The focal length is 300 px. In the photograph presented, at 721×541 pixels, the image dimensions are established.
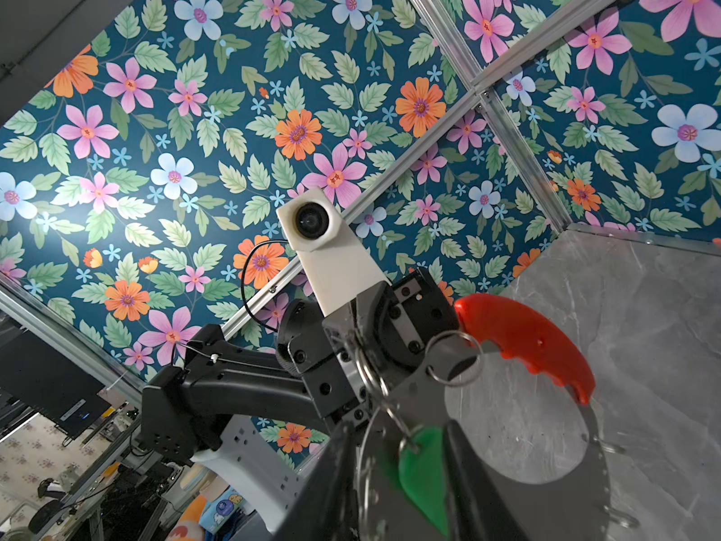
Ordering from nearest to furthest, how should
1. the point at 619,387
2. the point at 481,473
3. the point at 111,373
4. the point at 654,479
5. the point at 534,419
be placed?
the point at 481,473
the point at 654,479
the point at 619,387
the point at 534,419
the point at 111,373

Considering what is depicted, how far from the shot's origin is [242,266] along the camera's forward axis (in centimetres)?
75.5

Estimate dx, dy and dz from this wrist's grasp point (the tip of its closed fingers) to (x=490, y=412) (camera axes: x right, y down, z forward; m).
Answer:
(0.221, 0.185, 0.425)

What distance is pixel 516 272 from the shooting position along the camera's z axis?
2.620 ft

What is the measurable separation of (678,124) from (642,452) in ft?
1.32

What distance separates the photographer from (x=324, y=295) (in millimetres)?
197

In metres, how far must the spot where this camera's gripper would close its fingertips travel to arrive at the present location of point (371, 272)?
0.12

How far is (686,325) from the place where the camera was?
0.38 meters

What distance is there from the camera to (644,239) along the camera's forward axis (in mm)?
527

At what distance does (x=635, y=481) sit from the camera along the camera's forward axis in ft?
1.04

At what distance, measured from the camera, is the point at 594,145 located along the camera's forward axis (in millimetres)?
514

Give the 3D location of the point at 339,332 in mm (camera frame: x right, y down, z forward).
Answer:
(-10, 32, 173)

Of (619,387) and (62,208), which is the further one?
(62,208)

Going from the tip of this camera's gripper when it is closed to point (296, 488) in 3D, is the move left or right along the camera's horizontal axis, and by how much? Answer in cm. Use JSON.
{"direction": "left", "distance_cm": 10.5}

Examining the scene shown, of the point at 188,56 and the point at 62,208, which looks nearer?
the point at 188,56

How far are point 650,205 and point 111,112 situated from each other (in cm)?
105.6

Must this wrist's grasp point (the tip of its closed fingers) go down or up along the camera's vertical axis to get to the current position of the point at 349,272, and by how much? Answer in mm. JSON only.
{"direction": "up", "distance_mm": 48}

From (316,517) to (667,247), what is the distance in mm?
686

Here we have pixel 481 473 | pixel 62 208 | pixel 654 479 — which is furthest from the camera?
pixel 62 208

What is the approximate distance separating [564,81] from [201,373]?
670 mm

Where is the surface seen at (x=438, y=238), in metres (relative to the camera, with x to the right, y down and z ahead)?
(0.206, -0.078, 0.768)

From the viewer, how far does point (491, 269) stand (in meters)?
0.79

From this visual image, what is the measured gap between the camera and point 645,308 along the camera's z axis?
436 mm

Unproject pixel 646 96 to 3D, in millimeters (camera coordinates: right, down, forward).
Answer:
(403, -229, 383)

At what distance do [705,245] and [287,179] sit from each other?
787mm

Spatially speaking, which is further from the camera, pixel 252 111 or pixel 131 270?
pixel 131 270

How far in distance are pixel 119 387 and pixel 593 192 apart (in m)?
1.14
